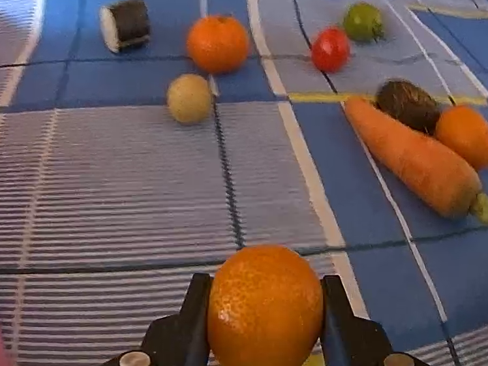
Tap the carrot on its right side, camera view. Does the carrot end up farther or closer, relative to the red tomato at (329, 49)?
closer
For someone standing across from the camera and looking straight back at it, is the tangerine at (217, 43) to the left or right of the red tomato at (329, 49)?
right
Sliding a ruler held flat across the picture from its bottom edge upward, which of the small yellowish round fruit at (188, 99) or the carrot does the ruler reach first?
the carrot
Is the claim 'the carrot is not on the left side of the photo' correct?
yes
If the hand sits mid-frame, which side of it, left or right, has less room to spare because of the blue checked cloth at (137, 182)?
left
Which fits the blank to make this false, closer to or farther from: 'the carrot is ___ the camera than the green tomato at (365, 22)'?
farther from
